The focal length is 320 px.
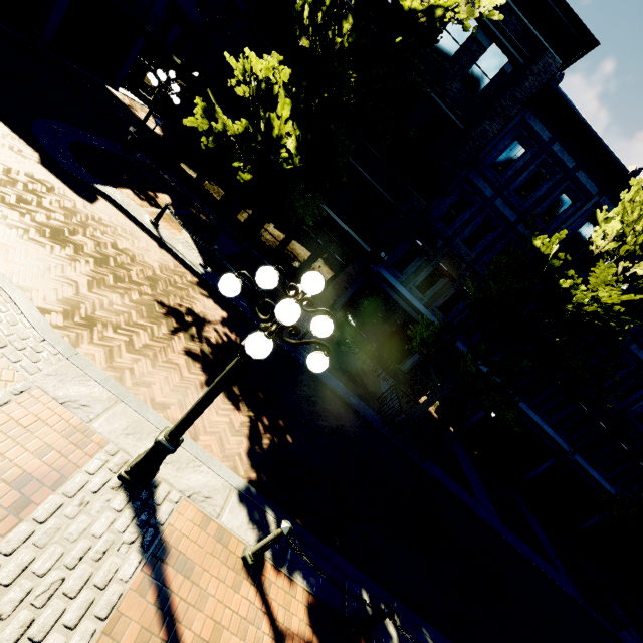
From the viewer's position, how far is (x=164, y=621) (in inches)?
137

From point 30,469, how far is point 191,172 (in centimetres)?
1487

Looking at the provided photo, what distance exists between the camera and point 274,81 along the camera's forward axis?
9156mm

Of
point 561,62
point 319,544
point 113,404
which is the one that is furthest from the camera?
point 561,62

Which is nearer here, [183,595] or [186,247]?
[183,595]

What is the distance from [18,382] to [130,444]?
1587mm

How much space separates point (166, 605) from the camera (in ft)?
11.8

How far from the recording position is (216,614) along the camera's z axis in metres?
3.85

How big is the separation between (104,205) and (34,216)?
2.68 metres

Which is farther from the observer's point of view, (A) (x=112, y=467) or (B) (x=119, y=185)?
(B) (x=119, y=185)

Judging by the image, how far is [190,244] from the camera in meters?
11.1

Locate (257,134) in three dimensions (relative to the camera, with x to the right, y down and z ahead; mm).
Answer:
(-1887, -5541, 9508)

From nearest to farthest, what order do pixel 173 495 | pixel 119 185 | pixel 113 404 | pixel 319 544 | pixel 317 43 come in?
pixel 173 495, pixel 113 404, pixel 319 544, pixel 317 43, pixel 119 185

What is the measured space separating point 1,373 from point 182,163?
14.0 metres

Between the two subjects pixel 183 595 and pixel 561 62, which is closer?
pixel 183 595

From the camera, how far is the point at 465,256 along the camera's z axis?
15.6 meters

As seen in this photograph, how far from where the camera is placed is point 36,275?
5.76m

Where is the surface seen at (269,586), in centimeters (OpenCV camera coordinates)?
(-73, 374, 454)

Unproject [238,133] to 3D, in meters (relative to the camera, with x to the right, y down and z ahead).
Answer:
(-2.85, -6.48, 11.05)

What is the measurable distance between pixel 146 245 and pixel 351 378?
27.7 ft

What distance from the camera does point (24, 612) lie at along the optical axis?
2.83 meters

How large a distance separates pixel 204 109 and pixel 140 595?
34.5ft

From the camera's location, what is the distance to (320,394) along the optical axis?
10.2m
